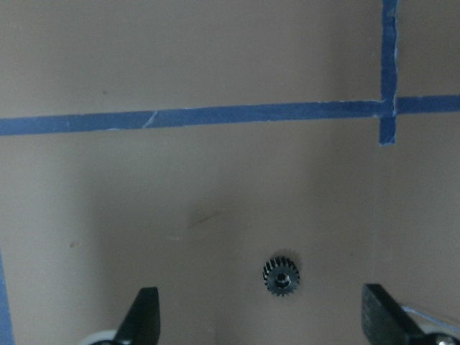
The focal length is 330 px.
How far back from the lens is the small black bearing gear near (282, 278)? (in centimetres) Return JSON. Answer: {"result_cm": 20.5}
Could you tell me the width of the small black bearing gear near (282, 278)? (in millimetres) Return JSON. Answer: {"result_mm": 21}
